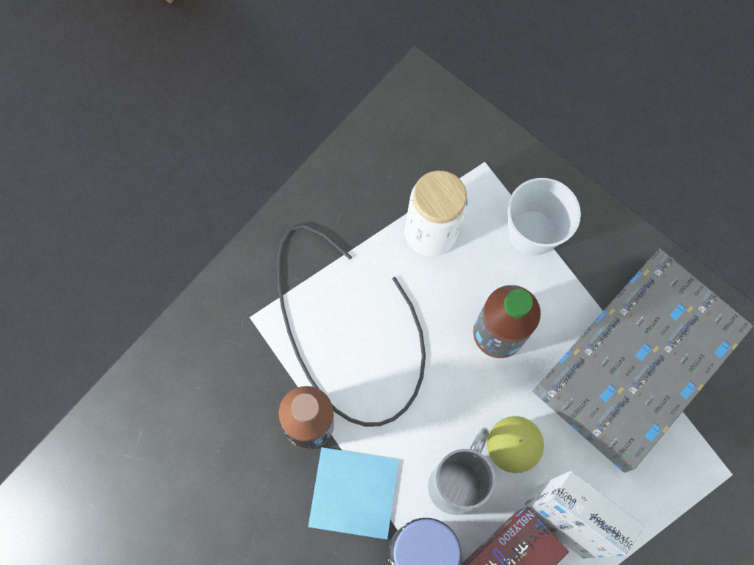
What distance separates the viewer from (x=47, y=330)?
86.48 inches

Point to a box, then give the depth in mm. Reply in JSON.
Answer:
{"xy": [584, 517], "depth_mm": 1007}

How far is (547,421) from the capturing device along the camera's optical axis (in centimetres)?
122.1

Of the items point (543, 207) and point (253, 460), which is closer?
point (253, 460)

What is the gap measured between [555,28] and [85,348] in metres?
1.359

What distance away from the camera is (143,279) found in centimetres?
223.7

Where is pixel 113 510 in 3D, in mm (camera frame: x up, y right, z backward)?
(-271, -313, -1176)

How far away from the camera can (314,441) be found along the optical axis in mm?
1135

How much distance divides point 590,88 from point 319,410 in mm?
1559

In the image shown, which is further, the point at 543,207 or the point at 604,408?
the point at 543,207

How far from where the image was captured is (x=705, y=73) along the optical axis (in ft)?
7.983

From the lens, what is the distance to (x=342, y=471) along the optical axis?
1.192 m

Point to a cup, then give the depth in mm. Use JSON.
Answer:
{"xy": [542, 215], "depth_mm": 1293}

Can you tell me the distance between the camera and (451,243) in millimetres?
1245

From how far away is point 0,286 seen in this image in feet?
7.288

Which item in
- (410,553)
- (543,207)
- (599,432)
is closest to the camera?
(410,553)

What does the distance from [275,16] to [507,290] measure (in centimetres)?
150.7

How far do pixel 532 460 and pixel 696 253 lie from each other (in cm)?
130.2

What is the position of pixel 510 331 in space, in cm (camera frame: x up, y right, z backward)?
(-5.6, 15.3, -113.5)
